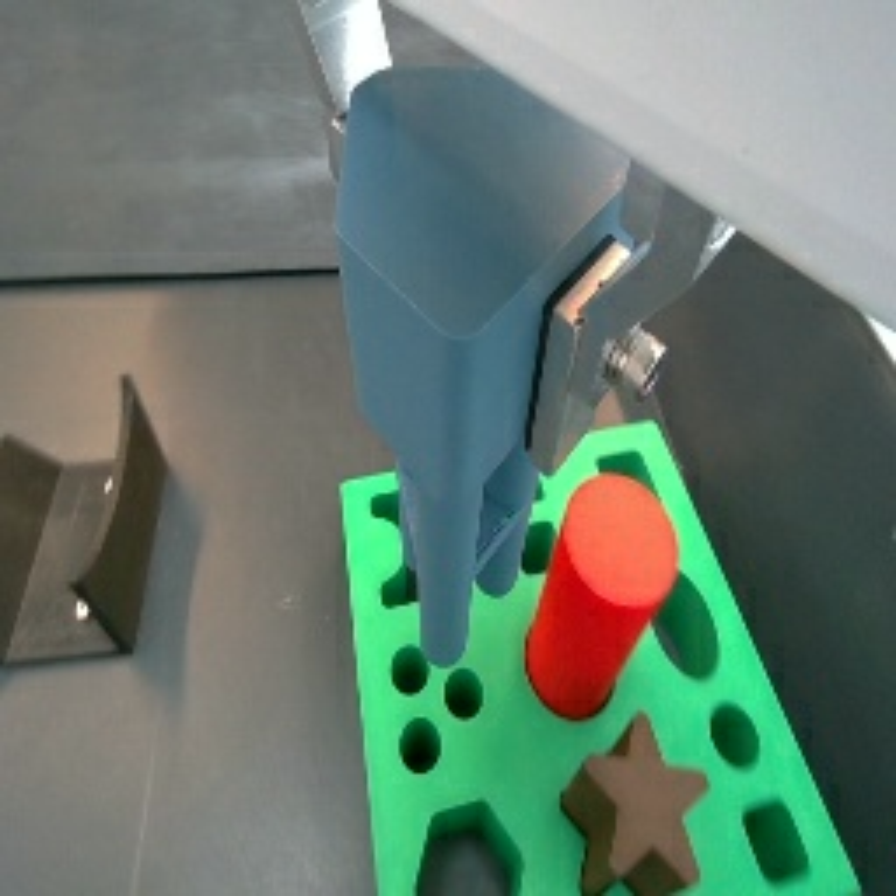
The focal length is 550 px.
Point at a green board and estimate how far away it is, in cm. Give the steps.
Position in the image: (470, 743)
Edge pixels: (362, 695), (756, 658)
Apparent size = √((756 - 362)² + (695 - 658)²) = 396 px
Real size ≈ 22.8 cm
Distance = focal length × real size / apparent size = 550 × 22.8 / 396 = 31.7 cm
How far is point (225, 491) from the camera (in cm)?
41.8
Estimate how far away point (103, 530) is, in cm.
33.0
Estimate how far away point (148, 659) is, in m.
0.354
